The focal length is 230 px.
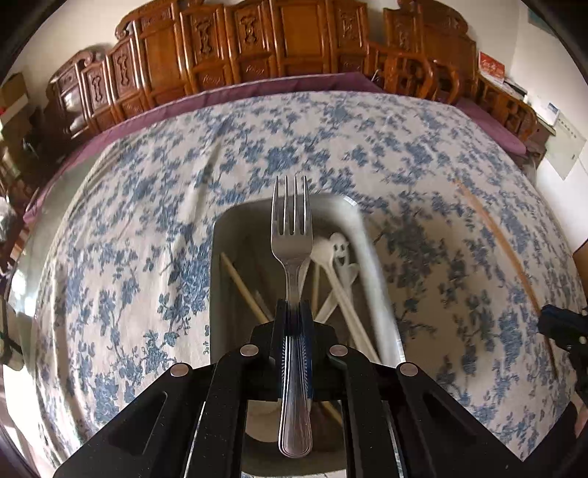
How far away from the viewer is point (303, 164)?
29.8 centimetres

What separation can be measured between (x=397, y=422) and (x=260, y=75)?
1245mm

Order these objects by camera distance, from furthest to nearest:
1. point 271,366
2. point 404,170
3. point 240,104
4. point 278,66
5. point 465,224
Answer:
1. point 278,66
2. point 240,104
3. point 404,170
4. point 465,224
5. point 271,366

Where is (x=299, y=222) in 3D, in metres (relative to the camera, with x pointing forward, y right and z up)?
(0.156, 0.004, 0.019)

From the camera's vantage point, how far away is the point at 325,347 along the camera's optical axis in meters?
0.084

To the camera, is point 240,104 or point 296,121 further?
point 240,104

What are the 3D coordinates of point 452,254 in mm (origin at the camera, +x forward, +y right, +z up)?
(215, 183, -5)

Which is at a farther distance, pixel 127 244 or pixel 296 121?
pixel 296 121

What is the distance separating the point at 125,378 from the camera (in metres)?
0.157

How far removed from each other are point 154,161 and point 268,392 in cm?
43.2

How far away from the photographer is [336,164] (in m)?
0.296

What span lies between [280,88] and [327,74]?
30.4 centimetres

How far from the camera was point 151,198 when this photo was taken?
0.937ft

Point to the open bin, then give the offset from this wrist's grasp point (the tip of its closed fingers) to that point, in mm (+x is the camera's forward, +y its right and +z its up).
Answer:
(379, 294), offset (22, 62, 3)

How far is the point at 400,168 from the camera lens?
29.2 cm

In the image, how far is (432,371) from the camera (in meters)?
0.155

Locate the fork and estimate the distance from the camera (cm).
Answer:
(290,227), 15.4 cm

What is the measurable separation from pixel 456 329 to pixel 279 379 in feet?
0.654

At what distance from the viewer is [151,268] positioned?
0.735 ft
